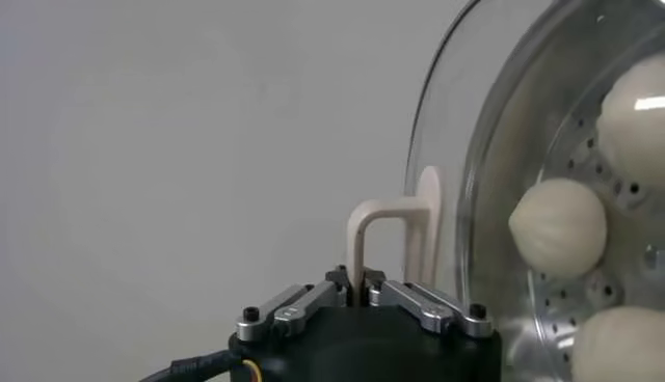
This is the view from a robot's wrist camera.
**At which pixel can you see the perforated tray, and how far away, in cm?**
(608, 187), 25 centimetres

